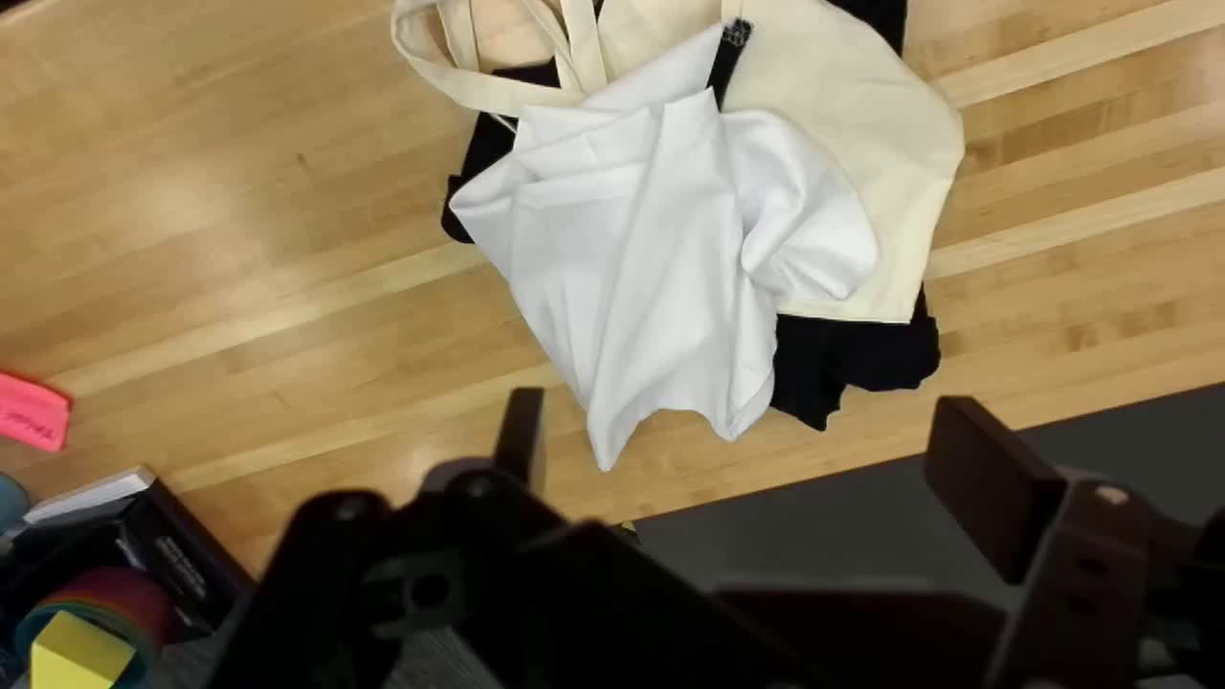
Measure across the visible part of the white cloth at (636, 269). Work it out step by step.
Actual span ≈ 25.3 cm
Edge pixels: (532, 329), (827, 160)
Span in pixels = √((827 - 532)² + (329 - 160)²) = 340 px
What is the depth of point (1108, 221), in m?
0.540
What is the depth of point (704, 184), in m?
0.432
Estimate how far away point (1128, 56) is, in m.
0.483
